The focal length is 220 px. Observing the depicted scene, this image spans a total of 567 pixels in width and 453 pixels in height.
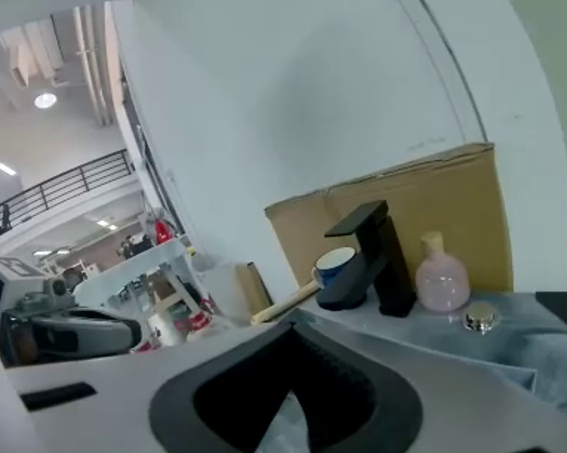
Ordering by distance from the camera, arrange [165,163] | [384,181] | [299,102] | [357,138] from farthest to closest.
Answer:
[165,163], [299,102], [357,138], [384,181]

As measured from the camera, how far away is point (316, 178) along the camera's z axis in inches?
19.76

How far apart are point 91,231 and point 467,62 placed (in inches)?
299.41

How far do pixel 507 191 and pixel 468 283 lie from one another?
5.45 inches

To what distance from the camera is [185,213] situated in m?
1.94

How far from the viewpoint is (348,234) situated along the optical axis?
243 mm

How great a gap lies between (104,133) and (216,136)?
7.71 meters

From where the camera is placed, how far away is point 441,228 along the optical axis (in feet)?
0.94

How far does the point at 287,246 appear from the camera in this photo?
27.85 inches

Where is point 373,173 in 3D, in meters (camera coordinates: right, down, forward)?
(0.154, -0.090, 0.357)

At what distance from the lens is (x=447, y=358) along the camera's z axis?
0.20 meters

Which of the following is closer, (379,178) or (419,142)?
(419,142)

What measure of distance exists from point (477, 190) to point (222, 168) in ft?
2.81

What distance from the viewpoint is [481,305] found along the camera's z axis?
8.98 inches

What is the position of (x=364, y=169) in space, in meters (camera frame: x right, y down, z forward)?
(0.151, -0.106, 0.392)

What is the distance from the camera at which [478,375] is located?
0.551 feet

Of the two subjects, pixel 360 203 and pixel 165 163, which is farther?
pixel 165 163

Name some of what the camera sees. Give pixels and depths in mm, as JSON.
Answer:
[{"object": "faucet", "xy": [379, 256], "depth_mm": 271}, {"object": "bottle", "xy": [443, 277], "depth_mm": 265}]
